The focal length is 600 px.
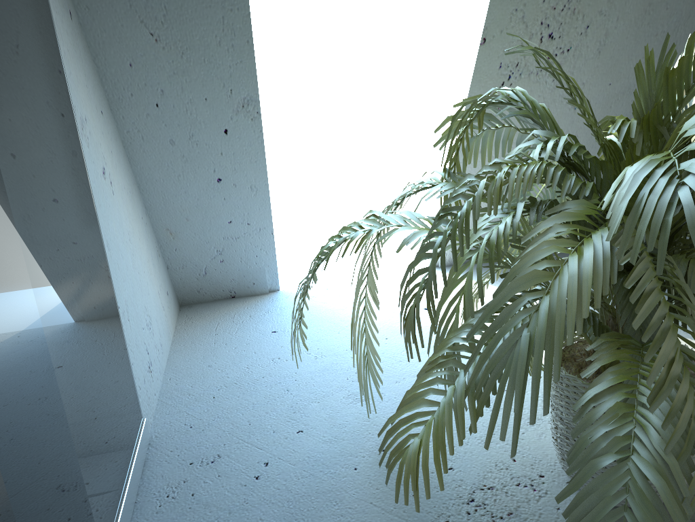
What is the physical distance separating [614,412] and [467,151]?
2.62 feet

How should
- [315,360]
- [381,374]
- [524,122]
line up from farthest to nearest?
[315,360]
[381,374]
[524,122]

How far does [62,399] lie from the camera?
985 millimetres

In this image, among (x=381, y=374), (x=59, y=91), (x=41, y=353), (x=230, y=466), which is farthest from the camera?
(x=381, y=374)

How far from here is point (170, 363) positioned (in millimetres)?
1990

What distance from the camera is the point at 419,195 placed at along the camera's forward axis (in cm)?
265

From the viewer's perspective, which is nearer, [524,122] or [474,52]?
[524,122]

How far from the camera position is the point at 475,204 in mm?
886

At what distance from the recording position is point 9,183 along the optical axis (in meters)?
0.90

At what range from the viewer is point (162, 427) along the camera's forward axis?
1.61 m

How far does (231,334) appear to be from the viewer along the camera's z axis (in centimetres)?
217

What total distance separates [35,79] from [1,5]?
145mm

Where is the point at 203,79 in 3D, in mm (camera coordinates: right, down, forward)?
(-403, -508, 1690)

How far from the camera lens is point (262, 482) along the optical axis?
4.42 feet

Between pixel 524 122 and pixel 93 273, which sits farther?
pixel 93 273

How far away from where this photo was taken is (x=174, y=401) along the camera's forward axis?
68.7 inches

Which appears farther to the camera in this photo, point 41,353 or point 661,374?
point 41,353

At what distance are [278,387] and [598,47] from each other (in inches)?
56.7

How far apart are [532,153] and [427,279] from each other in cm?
28

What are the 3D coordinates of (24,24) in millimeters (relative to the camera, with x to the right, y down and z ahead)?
(-577, -421, 1075)

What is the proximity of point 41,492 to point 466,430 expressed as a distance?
949mm

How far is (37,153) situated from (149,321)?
86 cm

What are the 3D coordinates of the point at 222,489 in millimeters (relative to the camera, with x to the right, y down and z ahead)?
(-279, 507, 1340)
